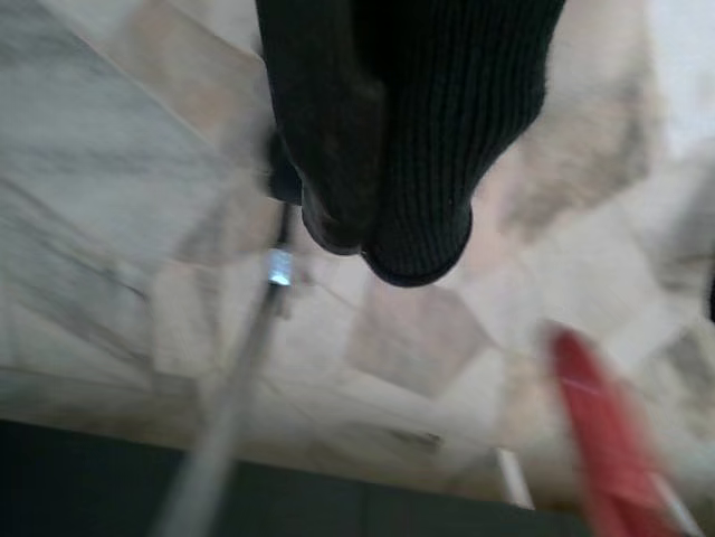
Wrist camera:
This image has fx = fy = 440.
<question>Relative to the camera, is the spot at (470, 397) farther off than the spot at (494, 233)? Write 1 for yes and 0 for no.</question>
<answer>1</answer>
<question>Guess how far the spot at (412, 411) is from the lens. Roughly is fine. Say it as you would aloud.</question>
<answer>Thirty-three inches.</answer>
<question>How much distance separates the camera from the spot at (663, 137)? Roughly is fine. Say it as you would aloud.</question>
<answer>Twenty-three inches.</answer>
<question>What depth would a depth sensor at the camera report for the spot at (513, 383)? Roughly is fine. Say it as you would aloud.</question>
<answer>Thirty-two inches.</answer>
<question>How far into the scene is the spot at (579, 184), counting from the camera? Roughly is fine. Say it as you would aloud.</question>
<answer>Twenty-five inches.</answer>
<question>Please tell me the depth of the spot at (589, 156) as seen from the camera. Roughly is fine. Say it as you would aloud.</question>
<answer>Twenty-four inches.</answer>
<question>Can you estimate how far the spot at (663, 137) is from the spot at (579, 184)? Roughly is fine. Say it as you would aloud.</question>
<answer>Five inches.</answer>
